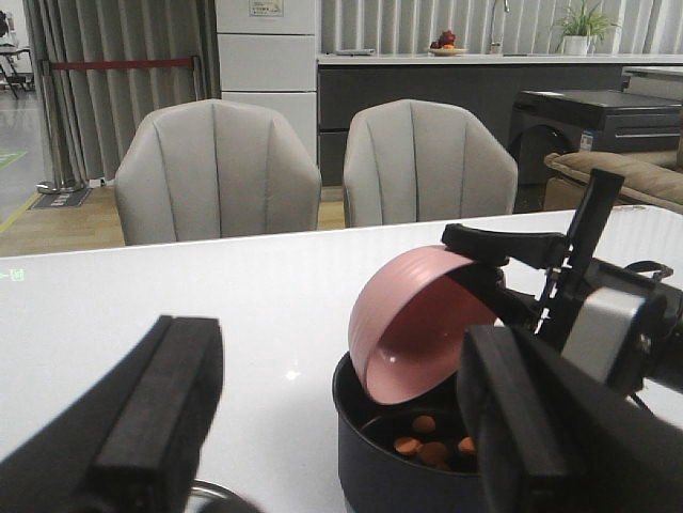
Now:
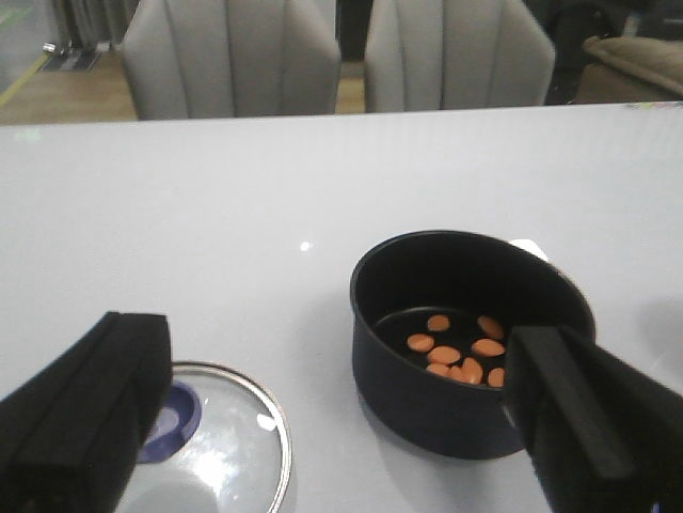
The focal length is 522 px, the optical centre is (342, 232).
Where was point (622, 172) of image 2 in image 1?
hidden
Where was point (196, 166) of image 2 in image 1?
[183, 283]
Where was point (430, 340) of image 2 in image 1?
[416, 442]
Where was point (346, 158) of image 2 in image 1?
[327, 269]
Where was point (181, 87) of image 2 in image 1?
[170, 214]
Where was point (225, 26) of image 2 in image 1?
[213, 158]
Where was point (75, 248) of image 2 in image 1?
[59, 369]
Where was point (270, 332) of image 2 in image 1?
[255, 443]
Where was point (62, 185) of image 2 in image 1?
[50, 309]
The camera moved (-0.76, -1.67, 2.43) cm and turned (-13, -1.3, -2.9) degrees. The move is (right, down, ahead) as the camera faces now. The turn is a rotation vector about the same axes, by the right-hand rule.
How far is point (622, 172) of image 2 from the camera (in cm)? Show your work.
Same point in image 1: hidden, so can't triangulate
Depth by eye ≈ 74.5 cm
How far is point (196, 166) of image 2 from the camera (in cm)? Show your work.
Same point in image 1: (183, 283)
Lens distortion: small
With the camera's turn undone = (183, 283) rotated by (13, 1.3, 2.9) degrees = (196, 156)
Parallax in y = 156 - 166 = -10 px
Pixels from centre = 156 - 232 = -76 px
Depth = (focal length × move down - pixels from centre × move ahead) / parallax = (522 × (-1.67) - (-76) × 2.43) / (-10) = (-871.74 - (-184.68)) / (-10) = -687.06 / (-10) = 68.7 cm
